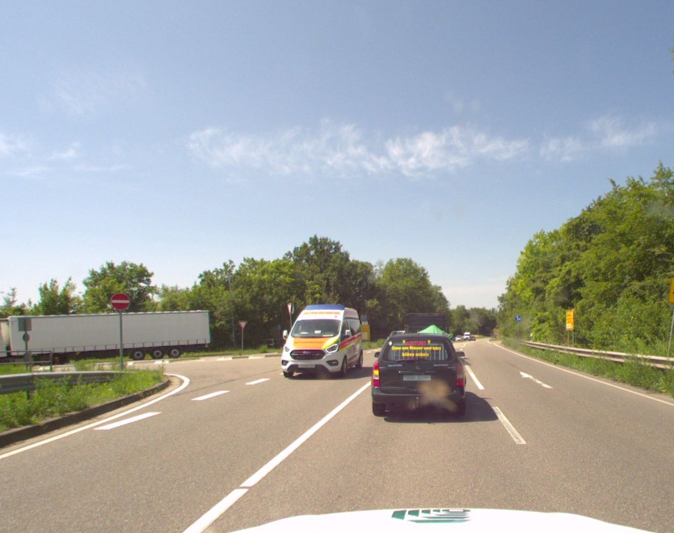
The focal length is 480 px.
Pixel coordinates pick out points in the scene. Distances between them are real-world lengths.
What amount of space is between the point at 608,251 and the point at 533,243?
30.4 meters

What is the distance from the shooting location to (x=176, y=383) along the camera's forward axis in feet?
49.5

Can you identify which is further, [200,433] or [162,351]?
[162,351]

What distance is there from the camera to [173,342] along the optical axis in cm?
4359

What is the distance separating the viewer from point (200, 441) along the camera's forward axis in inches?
271

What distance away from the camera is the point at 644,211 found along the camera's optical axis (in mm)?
18893

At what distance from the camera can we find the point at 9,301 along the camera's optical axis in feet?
178

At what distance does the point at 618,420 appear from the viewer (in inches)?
273

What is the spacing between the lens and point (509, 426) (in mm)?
6811

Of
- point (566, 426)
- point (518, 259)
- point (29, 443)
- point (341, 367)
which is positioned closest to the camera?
point (566, 426)

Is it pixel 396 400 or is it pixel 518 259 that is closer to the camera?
pixel 396 400

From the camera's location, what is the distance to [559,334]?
29250 millimetres

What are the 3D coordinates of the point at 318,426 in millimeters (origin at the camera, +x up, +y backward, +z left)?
(-2447, -7432, 272)

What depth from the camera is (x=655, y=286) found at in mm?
16303

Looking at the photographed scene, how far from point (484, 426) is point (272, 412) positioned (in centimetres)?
394

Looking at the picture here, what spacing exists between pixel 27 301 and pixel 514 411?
48928 mm

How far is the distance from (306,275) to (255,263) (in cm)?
724

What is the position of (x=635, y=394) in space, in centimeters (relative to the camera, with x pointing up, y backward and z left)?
(-280, -969, -671)

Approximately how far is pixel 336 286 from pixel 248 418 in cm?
6080

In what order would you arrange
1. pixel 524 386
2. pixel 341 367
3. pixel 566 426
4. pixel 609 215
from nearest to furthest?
pixel 566 426
pixel 524 386
pixel 341 367
pixel 609 215

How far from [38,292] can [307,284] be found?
2830 cm

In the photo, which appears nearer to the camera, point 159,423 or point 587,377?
point 159,423

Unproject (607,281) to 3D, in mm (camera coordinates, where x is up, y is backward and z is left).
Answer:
(-673, -22286, -13484)
